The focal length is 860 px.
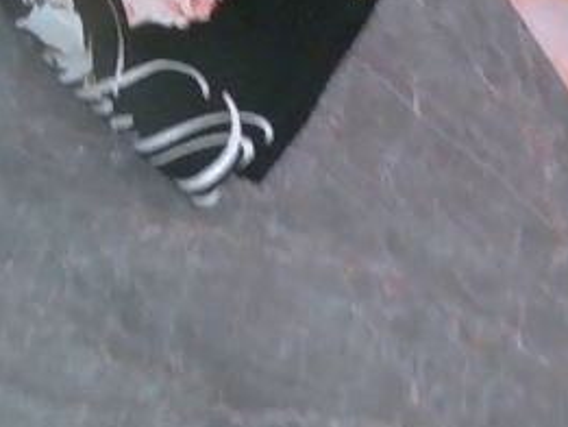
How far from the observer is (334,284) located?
0.396m

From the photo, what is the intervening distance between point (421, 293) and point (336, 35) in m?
0.139

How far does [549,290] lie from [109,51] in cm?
29.5

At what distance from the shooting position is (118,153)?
340 mm

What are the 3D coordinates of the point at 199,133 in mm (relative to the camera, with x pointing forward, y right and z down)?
(322, -31, -30)

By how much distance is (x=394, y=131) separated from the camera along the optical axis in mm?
421

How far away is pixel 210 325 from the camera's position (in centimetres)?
35.9

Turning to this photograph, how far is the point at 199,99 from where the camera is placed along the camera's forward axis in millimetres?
321

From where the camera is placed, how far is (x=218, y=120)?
324 mm

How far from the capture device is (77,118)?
1.085ft

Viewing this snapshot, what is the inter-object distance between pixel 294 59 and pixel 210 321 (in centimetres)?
11.2

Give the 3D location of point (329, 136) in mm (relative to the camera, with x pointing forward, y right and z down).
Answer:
(398, 22, -36)

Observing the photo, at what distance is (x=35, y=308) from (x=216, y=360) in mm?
78

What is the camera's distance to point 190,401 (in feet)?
1.159

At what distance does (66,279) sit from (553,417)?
11.42 inches

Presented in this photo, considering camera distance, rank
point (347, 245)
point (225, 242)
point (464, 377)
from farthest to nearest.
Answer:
point (464, 377) > point (347, 245) > point (225, 242)

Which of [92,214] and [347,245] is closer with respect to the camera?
[92,214]

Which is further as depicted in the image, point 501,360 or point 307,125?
point 501,360

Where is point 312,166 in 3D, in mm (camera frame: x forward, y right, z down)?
(392, 13, -22)

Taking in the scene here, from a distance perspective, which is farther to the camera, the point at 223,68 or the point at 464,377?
the point at 464,377

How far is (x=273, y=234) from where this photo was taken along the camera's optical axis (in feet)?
1.240

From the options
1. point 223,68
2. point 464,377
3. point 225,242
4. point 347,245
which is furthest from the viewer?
point 464,377
